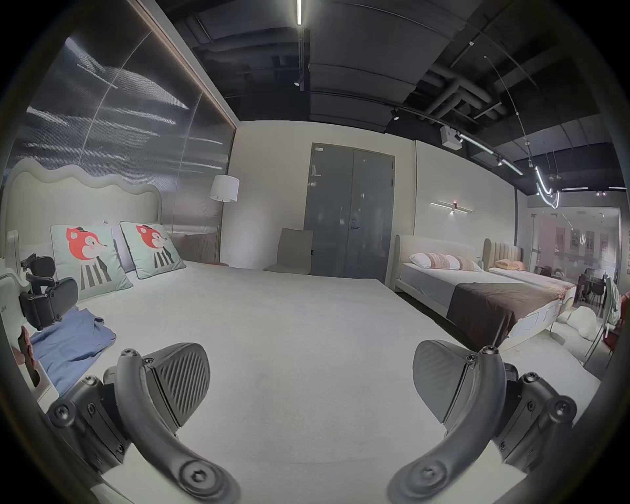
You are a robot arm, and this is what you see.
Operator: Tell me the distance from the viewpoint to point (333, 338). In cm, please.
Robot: 53.3 cm
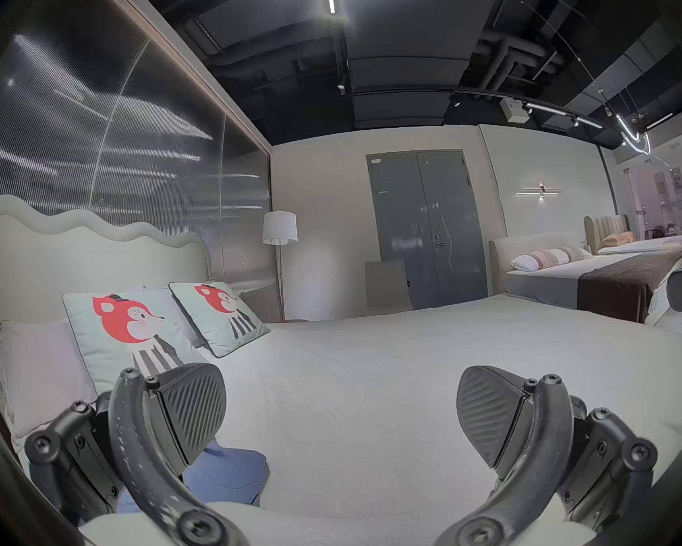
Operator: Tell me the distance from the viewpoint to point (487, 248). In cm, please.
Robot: 272.9 cm
